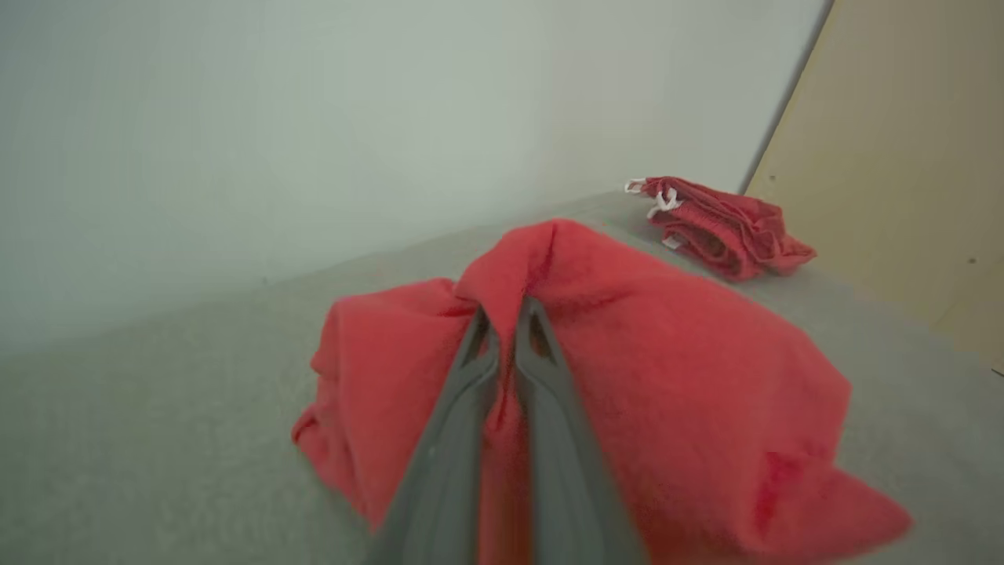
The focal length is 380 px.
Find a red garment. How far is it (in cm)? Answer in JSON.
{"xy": [726, 224], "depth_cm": 35.4}
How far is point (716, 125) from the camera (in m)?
0.887
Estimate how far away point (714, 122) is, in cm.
87.5
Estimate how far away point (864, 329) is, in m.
0.345
